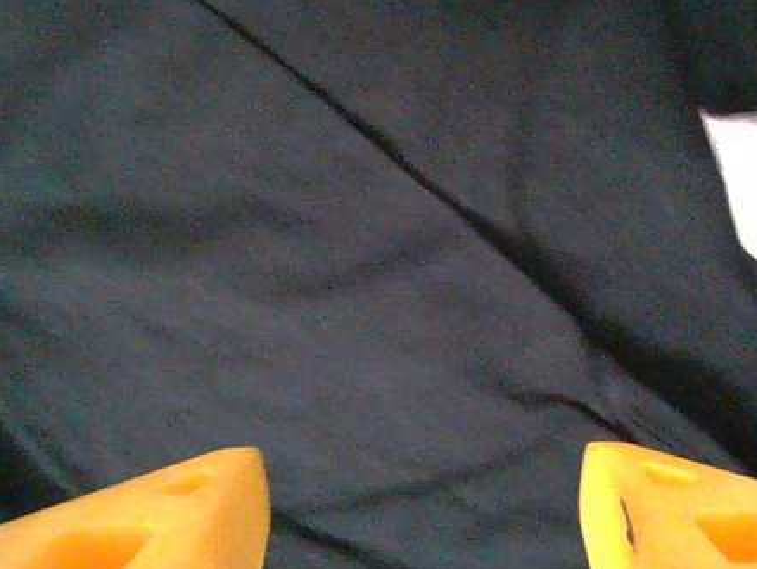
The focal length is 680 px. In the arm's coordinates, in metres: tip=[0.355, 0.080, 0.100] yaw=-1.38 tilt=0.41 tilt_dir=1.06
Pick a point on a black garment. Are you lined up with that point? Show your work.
Black garment: at (282, 132)
Spot straight below the gripper: (527, 297)
Error right in the picture: about -0.068 m
Error up in the picture: about 0.044 m
Picture right, in the arm's axes = (cos(yaw), sin(yaw)) = (cos(-1.38), sin(-1.38)) = (0.190, -0.982)
Picture up, in the arm's axes = (-sin(yaw), cos(yaw)) = (0.982, 0.190)
Move = error right * picture right + error up * picture up = -0.068 * (0.190, -0.982) + 0.044 * (0.982, 0.190) = (0.030, 0.075) m
Goal = tip + move = (0.355, 0.080) + (0.030, 0.075) = (0.385, 0.155) m
Length of the move = sqrt(0.030^2 + 0.075^2) = 0.081 m
Lined up (within 0.02 m)? 0.081 >= 0.02, so no
